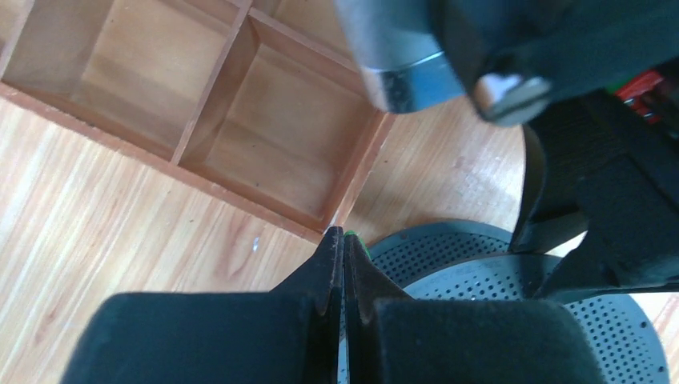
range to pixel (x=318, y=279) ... 90 millimeters
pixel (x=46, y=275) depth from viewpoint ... 213 millimeters
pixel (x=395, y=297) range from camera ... 78 millimeters
